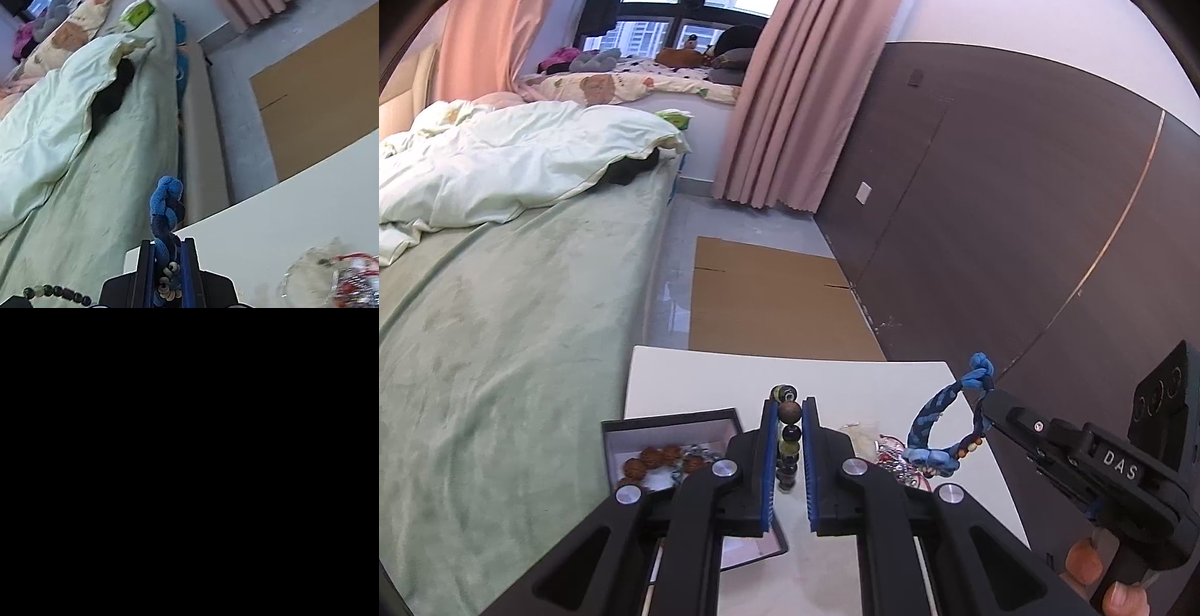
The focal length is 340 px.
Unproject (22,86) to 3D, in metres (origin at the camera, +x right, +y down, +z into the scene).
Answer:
(-0.975, -0.405, 1.814)

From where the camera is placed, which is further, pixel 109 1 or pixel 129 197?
pixel 109 1

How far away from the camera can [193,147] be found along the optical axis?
86.3 cm

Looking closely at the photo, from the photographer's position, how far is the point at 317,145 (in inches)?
37.58

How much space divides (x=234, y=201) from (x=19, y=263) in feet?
2.112

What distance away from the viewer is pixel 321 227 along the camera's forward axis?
0.925 feet

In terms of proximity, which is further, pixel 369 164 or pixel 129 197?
pixel 129 197

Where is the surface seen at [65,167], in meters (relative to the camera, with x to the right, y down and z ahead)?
(-0.287, 0.031, 0.758)

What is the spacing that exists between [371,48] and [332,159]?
942mm

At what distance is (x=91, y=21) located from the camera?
1.682m

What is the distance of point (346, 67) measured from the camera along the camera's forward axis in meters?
1.063

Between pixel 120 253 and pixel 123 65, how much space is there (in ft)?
1.897

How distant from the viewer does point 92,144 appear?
2.589ft

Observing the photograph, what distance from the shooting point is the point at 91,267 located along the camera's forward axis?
0.461 metres

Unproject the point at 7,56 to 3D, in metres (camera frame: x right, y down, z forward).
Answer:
(-1.377, -0.759, 2.254)

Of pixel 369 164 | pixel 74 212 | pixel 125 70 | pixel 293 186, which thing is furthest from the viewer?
pixel 125 70

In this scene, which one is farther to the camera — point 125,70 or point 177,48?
point 177,48

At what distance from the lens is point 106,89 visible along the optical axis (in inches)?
32.64

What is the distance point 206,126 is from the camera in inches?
40.95

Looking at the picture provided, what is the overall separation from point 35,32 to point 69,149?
1686mm

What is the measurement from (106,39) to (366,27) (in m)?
0.950

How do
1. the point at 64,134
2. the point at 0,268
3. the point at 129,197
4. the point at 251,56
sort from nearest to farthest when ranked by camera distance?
the point at 129,197 < the point at 0,268 < the point at 64,134 < the point at 251,56

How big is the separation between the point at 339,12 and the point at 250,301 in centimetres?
139.2
